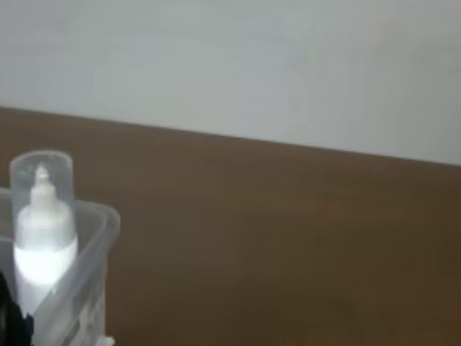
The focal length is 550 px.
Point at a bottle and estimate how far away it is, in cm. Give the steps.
Location: (48, 243)
Endpoints: (15, 233), (76, 230)
Span in the image = √((76 − 15)² + (233 − 230)²) = 61 px
Actual span ≈ 3.0 cm
Depth = focal length × actual span / span in the image = 550 × 3.0 / 61 = 27.0 cm
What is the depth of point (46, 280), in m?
0.279
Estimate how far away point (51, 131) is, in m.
0.652
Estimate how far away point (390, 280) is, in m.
0.436
